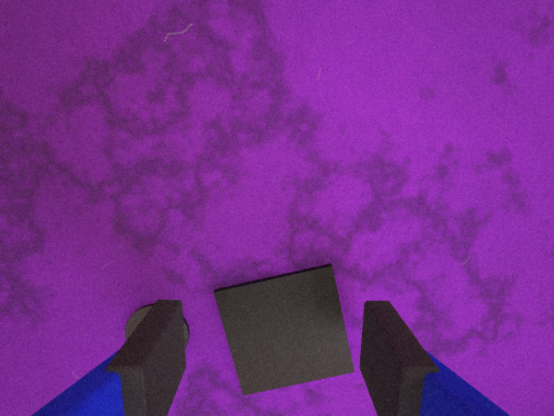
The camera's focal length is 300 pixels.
**Question:** what is distance of the tile at column 285, row 329 to the camera
Give it in centimeters. Answer in a sentence.
**Answer:** It's about 12 cm away.

**Question:** Work out how far the spot at column 201, row 302 is from the camera's viewpoint. Give it in centimeters. Answer in a sentence.
**Answer:** The depth is 12 cm.

**Question:** Not the pixel distance, the real one: how far is the spot at column 201, row 302 from the tile at column 285, row 329 (centimeters)? Tell me briefly.
**Answer:** ~4 cm

**Question:** Quick one: depth of the spot at column 448, row 216 (centimeters)? Tell me briefly.
**Answer:** Maybe 11 cm.

**Question:** So how far away from us is the spot at column 431, row 29 in this picture (centimeters)? Answer in a sentence.
**Answer:** The camera is 10 cm from the spot at column 431, row 29.

